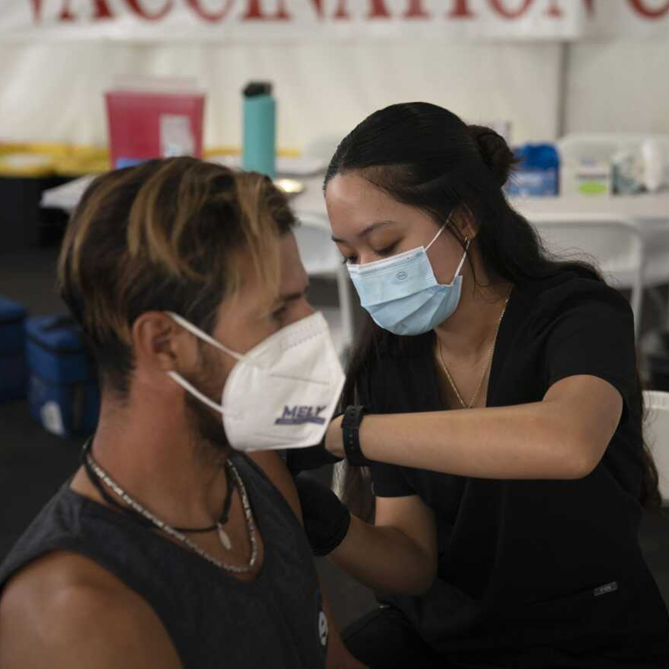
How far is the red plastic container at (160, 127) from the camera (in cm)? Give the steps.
Edges: (107, 127), (203, 127)
Real size: about 27.8 cm
Size in pixels = 203 - 107 = 96 px
Focal length: about 1180 px
Distance from the camera = focal length * real size / size in pixels = 1180 * 27.8 / 96 = 341.7 cm
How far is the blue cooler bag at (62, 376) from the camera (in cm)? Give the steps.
Edges: (58, 314), (66, 438)
Real size: about 35.2 cm
Size in pixels = sqrt((66 - 58)^2 + (438 - 314)^2) = 124 px
Distance from the camera = focal length * real size / size in pixels = 1180 * 35.2 / 124 = 335.0 cm
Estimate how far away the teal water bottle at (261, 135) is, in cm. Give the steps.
Edges: (258, 80), (258, 173)
Real size: about 25.7 cm
Size in pixels = 173 - 80 = 93 px
Distance from the camera = focal length * real size / size in pixels = 1180 * 25.7 / 93 = 326.1 cm
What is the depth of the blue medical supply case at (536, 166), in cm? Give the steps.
Edges: (534, 142), (534, 197)
Real size: about 15.1 cm
Size in pixels = 197 - 142 = 55 px
Distance from the camera = focal length * real size / size in pixels = 1180 * 15.1 / 55 = 324.0 cm
